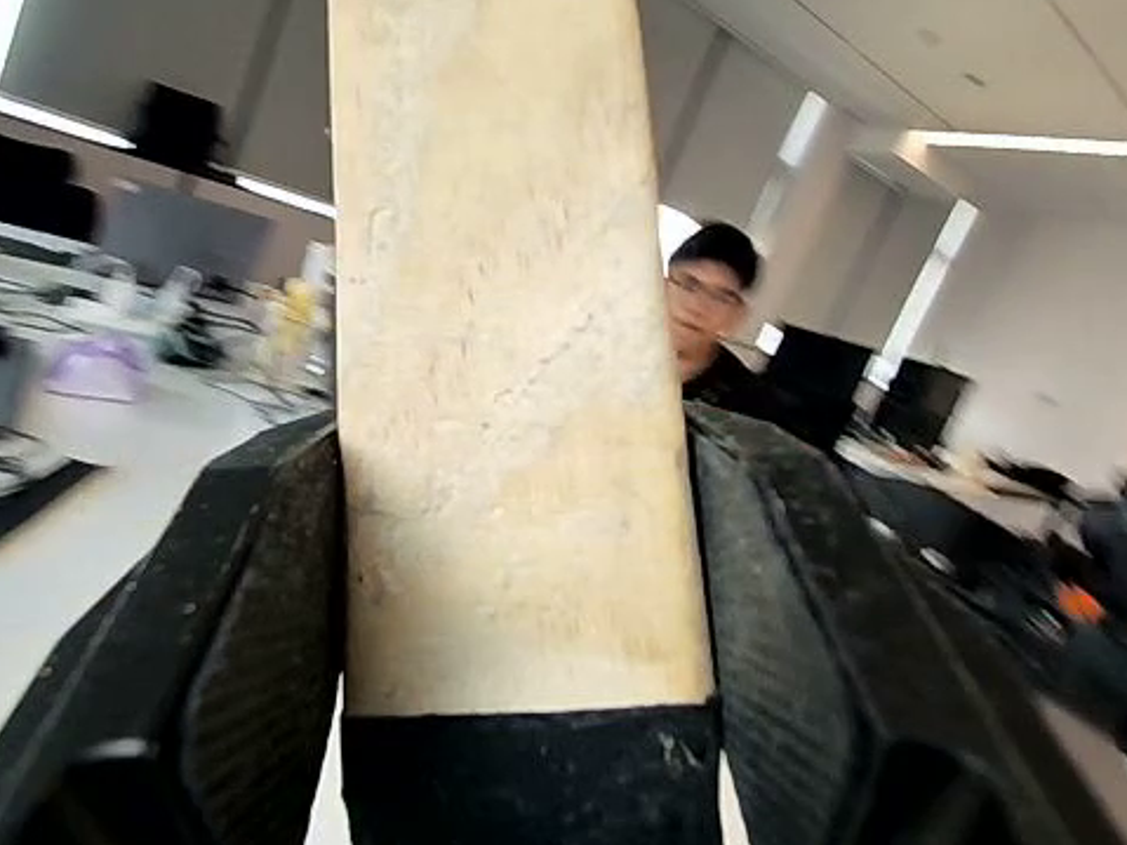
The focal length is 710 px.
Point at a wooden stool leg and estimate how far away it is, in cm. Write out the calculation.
Position in the image: (499, 118)
Edges: (337, 341), (663, 324)
Size in the image = √((663 − 337)² + (341 − 324)²) = 326 px
Actual size ≈ 3.8 cm
Depth = focal length × actual size / size in the image = 710 × 3.8 / 326 = 8.3 cm
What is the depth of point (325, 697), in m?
0.074
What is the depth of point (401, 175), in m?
0.085
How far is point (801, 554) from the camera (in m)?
0.060
